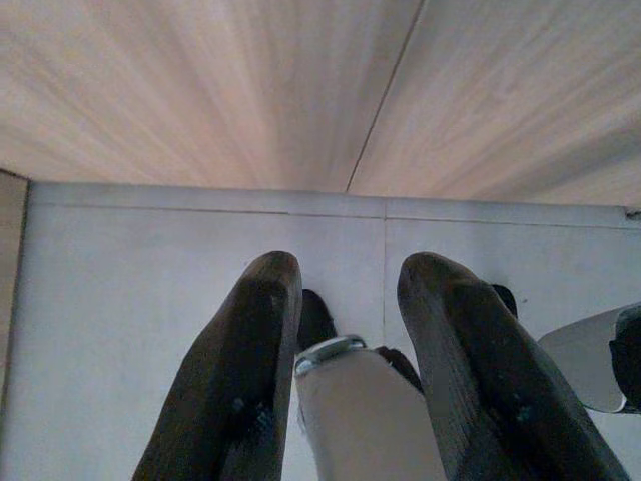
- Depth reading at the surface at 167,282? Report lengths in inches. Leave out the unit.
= 26
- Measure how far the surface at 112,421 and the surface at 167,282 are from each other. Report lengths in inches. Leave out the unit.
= 9
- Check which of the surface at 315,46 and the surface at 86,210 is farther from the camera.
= surface at 86,210
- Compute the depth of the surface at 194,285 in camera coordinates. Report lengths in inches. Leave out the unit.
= 26
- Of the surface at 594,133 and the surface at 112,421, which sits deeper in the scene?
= surface at 112,421
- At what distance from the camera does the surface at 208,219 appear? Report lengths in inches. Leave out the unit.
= 26
